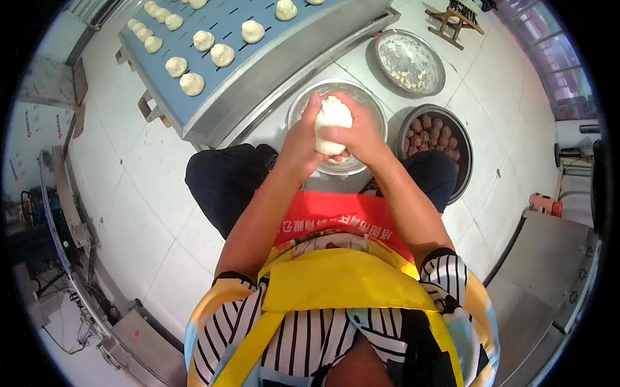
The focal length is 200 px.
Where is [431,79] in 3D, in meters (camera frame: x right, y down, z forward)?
(0.656, -0.581, 0.737)

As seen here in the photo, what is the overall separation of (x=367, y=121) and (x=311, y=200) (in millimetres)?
296

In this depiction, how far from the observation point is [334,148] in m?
0.273

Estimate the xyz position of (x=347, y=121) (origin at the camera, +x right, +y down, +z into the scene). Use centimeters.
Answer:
(5.8, -9.4, 24.7)

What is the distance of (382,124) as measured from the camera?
0.713m

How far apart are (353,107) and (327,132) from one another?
0.058 meters

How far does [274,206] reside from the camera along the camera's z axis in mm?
290

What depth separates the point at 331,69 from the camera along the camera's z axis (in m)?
0.820

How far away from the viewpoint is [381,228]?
471 millimetres

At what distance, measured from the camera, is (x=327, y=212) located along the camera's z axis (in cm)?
49.8

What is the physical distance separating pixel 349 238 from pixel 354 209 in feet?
0.407

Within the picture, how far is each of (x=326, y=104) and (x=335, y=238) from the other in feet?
0.883

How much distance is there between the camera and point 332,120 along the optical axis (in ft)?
0.784

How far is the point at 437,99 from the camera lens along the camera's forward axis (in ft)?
2.602

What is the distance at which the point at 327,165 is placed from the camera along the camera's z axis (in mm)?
810

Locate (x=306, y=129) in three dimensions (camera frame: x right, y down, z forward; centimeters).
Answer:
(0.2, -8.1, 25.1)
